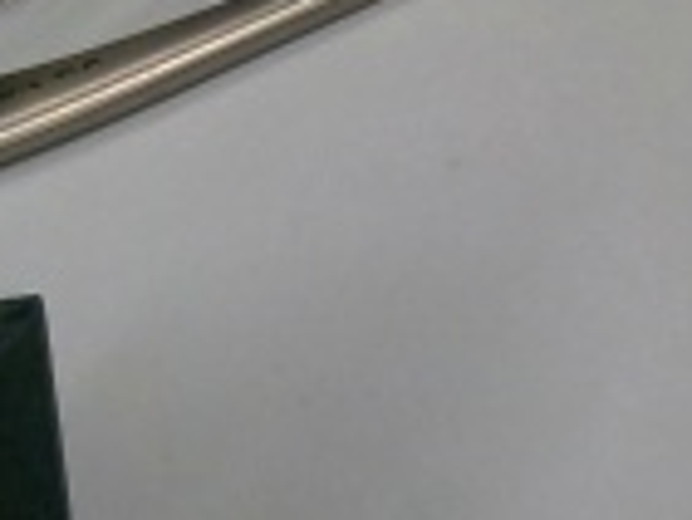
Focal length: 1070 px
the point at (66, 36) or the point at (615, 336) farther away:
The point at (66, 36).
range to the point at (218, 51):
8 inches.
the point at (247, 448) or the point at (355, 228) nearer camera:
The point at (247, 448).
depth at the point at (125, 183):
7 inches.
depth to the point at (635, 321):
6 inches.
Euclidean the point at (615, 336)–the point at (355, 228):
2 inches.
